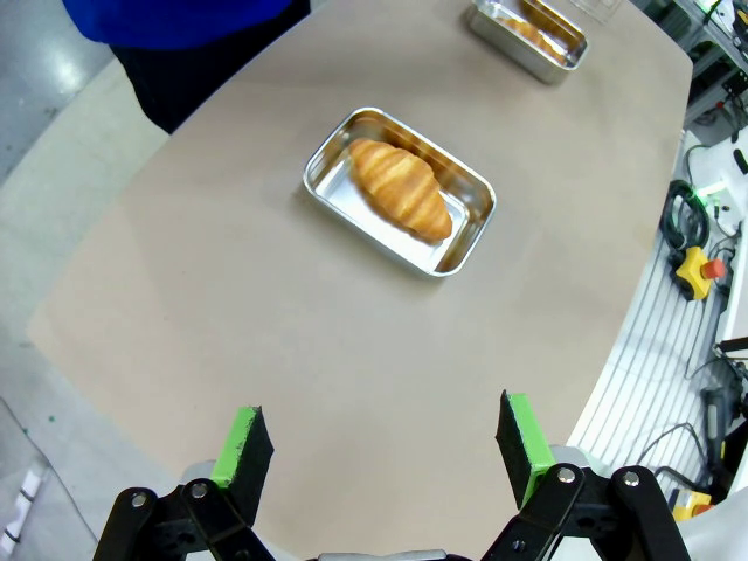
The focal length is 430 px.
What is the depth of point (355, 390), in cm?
42.8
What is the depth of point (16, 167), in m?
1.249
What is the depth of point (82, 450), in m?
1.114
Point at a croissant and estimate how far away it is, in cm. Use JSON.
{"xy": [399, 181], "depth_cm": 43.6}
